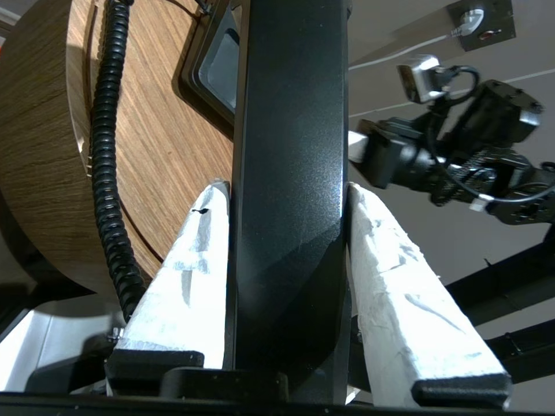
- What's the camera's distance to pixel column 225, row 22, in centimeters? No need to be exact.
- Approximately 32 centimeters
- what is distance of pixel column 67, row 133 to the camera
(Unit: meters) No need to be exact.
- Approximately 0.24 meters
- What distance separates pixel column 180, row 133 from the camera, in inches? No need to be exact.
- Approximately 13 inches
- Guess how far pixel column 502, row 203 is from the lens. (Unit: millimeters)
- Approximately 396 millimeters
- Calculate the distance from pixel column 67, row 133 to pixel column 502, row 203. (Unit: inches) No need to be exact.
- Approximately 16 inches
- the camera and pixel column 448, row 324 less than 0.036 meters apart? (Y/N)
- N
